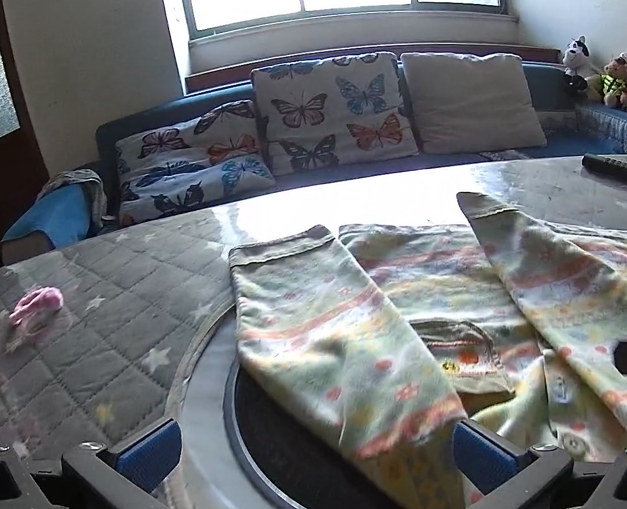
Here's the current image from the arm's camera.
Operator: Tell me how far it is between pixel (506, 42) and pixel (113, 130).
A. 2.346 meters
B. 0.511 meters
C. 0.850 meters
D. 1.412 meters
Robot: A
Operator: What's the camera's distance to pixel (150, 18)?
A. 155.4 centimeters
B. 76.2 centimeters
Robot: A
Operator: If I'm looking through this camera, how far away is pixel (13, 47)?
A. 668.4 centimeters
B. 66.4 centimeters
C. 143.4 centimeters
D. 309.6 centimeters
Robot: C
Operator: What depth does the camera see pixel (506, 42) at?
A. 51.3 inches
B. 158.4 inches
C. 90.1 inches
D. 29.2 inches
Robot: C
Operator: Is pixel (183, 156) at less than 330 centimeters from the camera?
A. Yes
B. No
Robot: A
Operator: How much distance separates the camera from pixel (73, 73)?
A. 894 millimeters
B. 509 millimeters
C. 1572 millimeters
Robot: C
